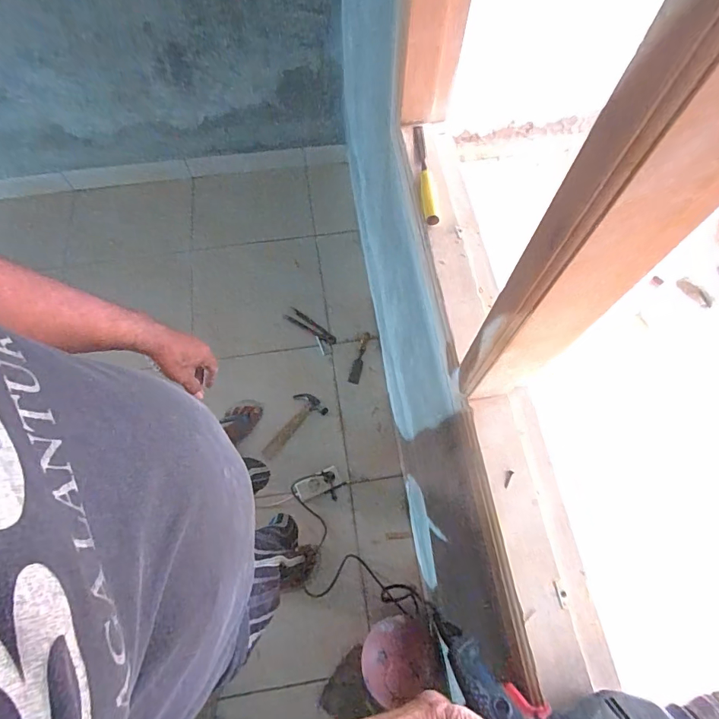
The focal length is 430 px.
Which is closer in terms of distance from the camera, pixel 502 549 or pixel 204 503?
pixel 204 503

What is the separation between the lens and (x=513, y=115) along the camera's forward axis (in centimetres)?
190.4

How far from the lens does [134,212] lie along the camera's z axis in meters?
1.911

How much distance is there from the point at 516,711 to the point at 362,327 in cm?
122.0

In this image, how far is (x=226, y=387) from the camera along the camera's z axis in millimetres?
1516

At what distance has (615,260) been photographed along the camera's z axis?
317mm

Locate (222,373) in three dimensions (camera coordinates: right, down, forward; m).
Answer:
(-0.489, 0.050, 1.535)

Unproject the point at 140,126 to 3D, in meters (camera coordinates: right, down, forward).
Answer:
(-0.870, -0.924, 1.709)

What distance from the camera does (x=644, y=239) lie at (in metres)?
0.296

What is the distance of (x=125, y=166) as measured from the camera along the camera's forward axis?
5.966 ft

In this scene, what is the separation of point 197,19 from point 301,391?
127.1 centimetres

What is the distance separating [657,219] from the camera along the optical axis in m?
0.274

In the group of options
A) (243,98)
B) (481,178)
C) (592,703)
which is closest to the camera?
(592,703)

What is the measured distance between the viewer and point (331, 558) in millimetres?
1276

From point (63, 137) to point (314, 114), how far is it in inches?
38.85

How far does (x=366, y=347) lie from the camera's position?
60.71 inches

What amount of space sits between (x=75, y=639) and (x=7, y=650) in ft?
0.089

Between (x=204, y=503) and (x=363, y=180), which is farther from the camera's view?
(x=363, y=180)

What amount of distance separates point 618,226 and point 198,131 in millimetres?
1887

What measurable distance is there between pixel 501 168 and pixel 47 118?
77.25 inches

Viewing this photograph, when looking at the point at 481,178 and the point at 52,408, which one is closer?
the point at 52,408

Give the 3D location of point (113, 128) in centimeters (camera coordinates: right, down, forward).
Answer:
(-96.3, -90.7, 168.8)

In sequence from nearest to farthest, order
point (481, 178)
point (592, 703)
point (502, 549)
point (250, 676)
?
1. point (592, 703)
2. point (502, 549)
3. point (250, 676)
4. point (481, 178)
